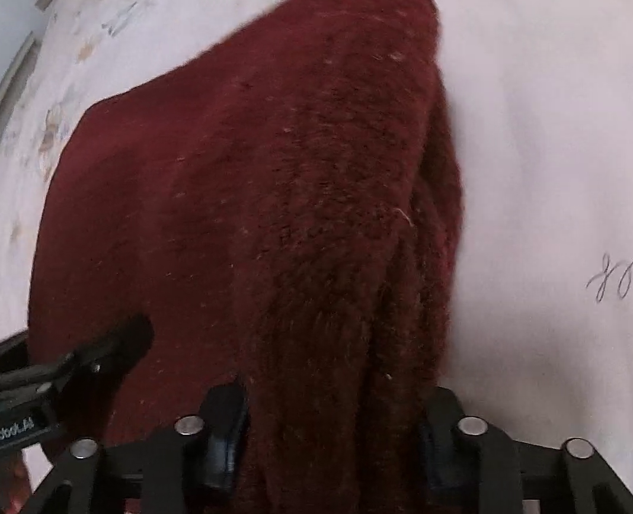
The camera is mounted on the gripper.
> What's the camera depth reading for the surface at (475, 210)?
130 millimeters.
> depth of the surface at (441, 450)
73 millimeters.
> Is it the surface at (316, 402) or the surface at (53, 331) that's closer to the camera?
The surface at (316, 402).
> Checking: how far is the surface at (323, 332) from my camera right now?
85 millimeters.
